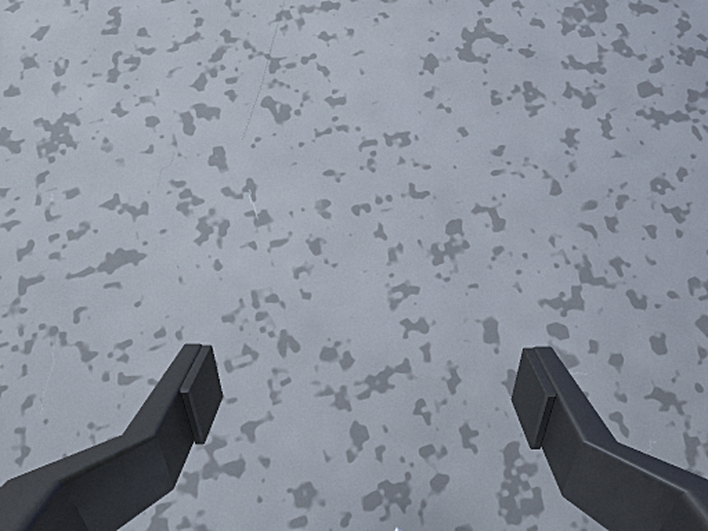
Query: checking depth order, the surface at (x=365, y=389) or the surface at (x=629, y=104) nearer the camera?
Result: Of the surface at (x=365, y=389) and the surface at (x=629, y=104), the lower depth value goes to the surface at (x=365, y=389).
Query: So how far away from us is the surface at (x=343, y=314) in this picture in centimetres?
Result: Relative to the camera, the surface at (x=343, y=314) sits at a depth of 18.5 cm.
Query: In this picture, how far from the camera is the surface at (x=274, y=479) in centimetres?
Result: The camera's distance to the surface at (x=274, y=479) comes out to 16.7 cm.
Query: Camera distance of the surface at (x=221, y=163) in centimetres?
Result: Measured from the camera, the surface at (x=221, y=163) is 20.3 cm away.
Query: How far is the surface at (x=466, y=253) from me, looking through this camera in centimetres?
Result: The surface at (x=466, y=253) appears at a camera distance of 19.3 cm.
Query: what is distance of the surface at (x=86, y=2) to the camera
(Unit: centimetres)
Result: Relative to the camera, the surface at (x=86, y=2) sits at a depth of 22.8 cm.
